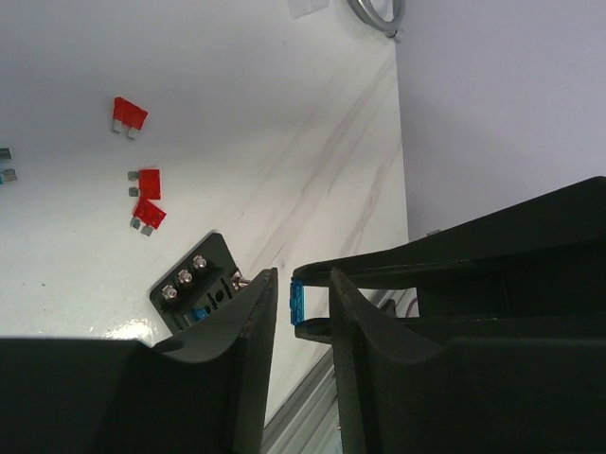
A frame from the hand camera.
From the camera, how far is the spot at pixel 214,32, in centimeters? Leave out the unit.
27.0
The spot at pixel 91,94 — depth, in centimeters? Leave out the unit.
19.5
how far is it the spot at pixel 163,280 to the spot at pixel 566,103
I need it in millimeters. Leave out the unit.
625
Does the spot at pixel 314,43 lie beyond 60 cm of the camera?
nope
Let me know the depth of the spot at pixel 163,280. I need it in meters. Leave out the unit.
0.237
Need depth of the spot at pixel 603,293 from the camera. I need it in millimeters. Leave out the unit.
132
